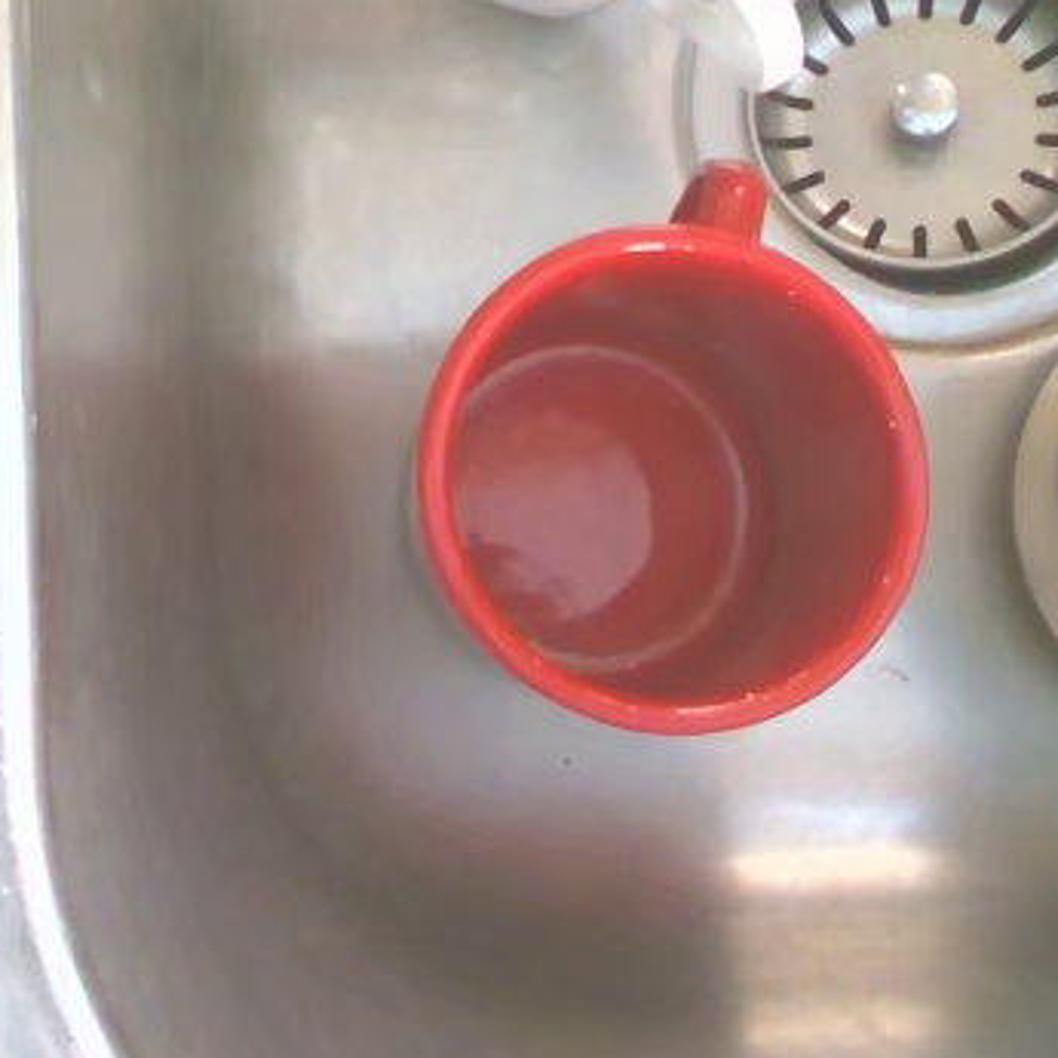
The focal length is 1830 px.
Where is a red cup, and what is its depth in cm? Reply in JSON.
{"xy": [676, 483], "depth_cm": 41.4}
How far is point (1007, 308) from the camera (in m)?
0.419
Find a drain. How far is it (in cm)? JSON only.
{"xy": [943, 139], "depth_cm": 42.2}
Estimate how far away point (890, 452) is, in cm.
33.7
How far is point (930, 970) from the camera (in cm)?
38.9
